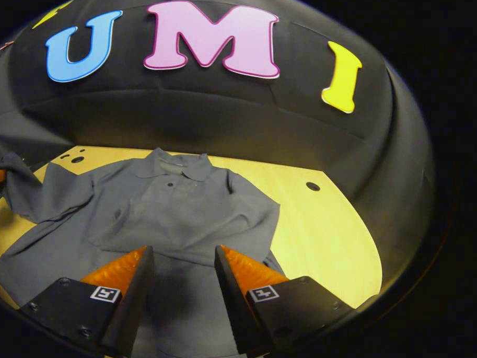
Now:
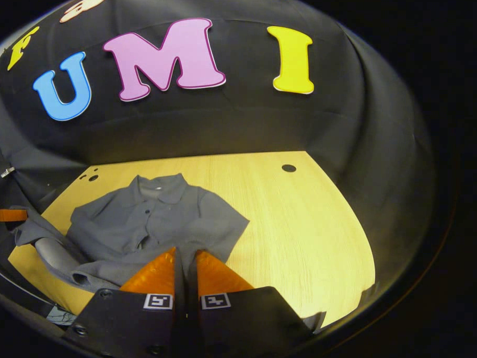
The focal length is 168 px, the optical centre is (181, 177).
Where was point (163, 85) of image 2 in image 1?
[205, 61]
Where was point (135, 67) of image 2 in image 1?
[178, 34]
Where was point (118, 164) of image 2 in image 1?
[111, 148]
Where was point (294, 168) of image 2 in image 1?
[318, 187]
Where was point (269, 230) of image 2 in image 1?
[308, 254]
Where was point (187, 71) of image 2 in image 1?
[239, 53]
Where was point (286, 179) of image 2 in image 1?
[312, 196]
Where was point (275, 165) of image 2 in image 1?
[299, 180]
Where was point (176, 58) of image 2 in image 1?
[230, 37]
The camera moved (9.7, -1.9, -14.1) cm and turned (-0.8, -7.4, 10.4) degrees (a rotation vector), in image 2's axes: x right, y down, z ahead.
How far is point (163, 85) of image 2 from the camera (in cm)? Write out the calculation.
Same point in image 1: (205, 61)
Lens distortion: too large to triangulate
Depth by eye ≈ 46.1 cm
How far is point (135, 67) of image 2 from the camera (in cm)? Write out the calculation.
Same point in image 1: (178, 34)
Lens distortion: too large to triangulate
Depth by eye ≈ 41.2 cm
